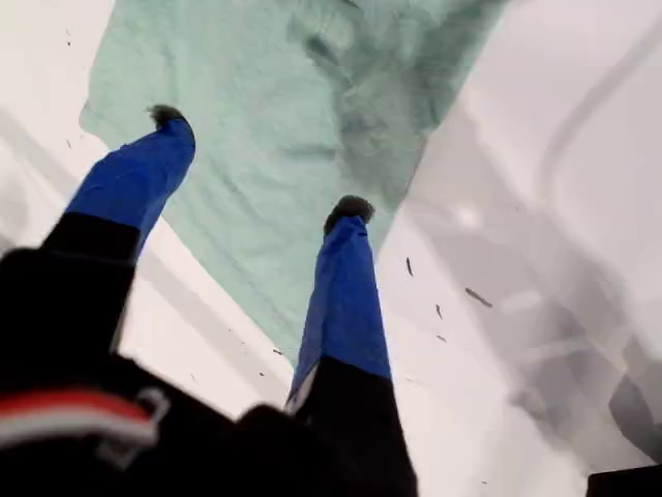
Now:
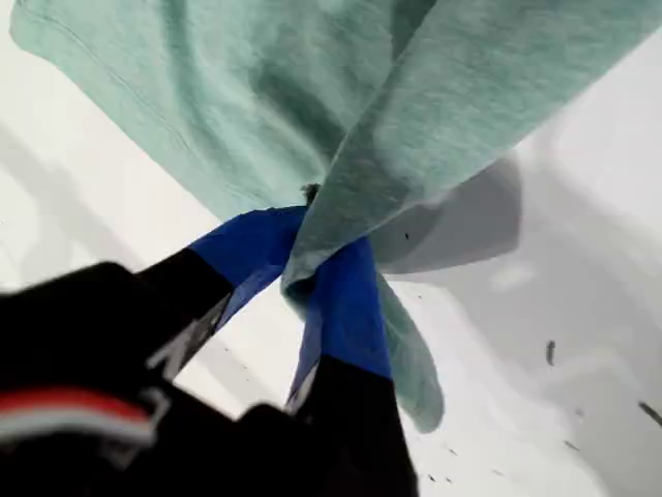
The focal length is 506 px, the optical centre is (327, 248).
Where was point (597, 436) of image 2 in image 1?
[464, 310]
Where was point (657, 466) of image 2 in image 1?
[509, 325]
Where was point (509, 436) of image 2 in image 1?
[414, 334]
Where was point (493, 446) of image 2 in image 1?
[407, 348]
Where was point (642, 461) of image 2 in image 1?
[498, 323]
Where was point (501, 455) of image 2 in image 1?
[414, 355]
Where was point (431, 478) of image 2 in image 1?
hidden
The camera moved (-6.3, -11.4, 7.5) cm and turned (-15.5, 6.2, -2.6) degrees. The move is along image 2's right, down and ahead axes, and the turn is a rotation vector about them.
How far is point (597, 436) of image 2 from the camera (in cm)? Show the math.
Same point in image 1: (464, 310)
Lens distortion: small
With the camera's turn undone = (464, 310) rotated by (15.5, -6.2, 2.6) degrees = (407, 177)
Disparity in y = 177 - 436 = -259 px
Pixels from centre = 177 - 248 = -71 px
Depth = (focal length * move down - pixels from centre * move ahead) / disparity = (506 * (-11.4) - (-71) * 7.5) / (-259) = (-5768.4 - (-532.5)) / (-259) = -5235.9 / (-259) = 20.2 cm
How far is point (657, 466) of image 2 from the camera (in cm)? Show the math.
Same point in image 1: (509, 325)
Lens distortion: small
With the camera's turn undone = (509, 325) rotated by (15.5, -6.2, 2.6) degrees = (448, 194)
Disparity in y = 194 - 466 = -272 px
Pixels from centre = 194 - 248 = -54 px
Depth = (focal length * move down - pixels from centre * move ahead) / disparity = (506 * (-11.4) - (-54) * 7.5) / (-272) = (-5768.4 - (-405)) / (-272) = -5363.4 / (-272) = 19.7 cm
